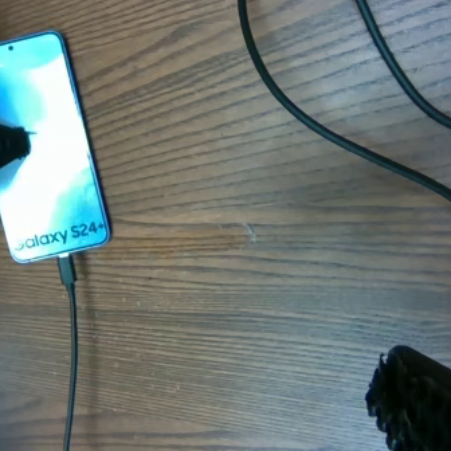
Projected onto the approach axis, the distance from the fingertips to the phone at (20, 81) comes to 259 millimeters.
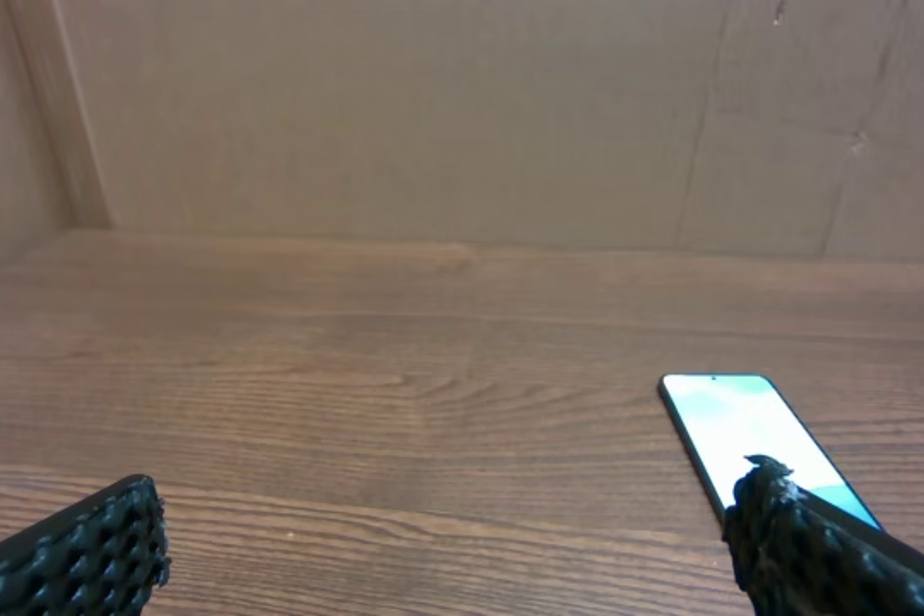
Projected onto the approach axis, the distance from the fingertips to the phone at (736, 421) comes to 212 millimeters.
